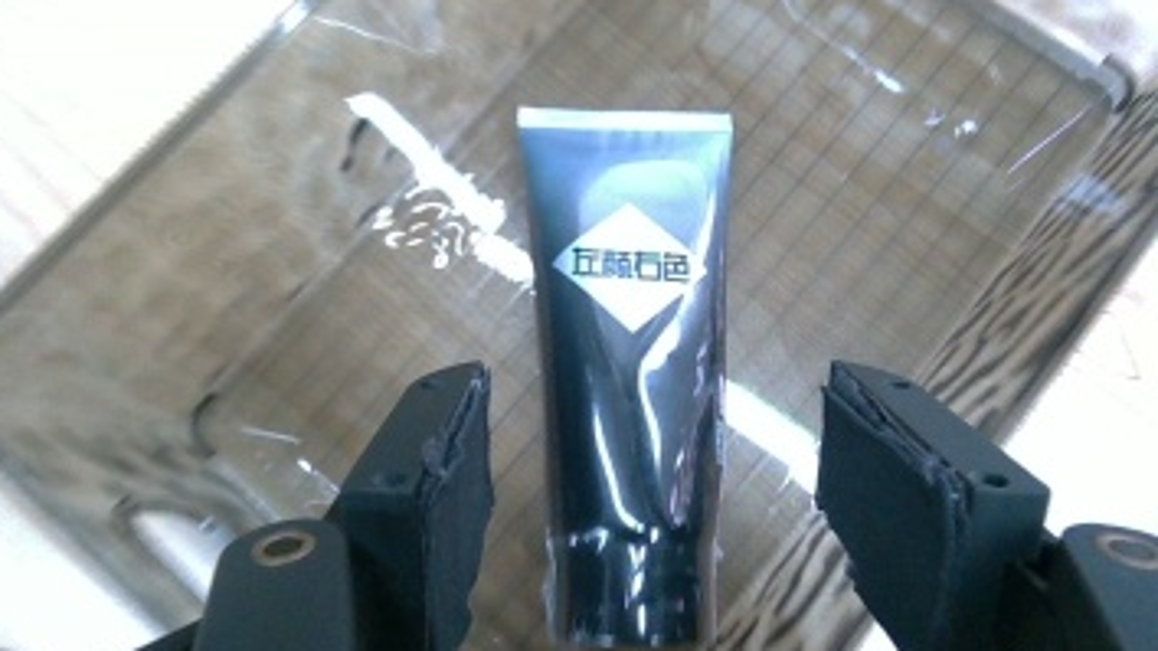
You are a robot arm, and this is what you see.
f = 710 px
the black tube tip-to-tip length	13.9 cm
depth to the black tube	17.4 cm
the black tube width across	4.5 cm
range the smoky bin at column 148, row 292 to the black tube at column 632, row 361	11.0 cm
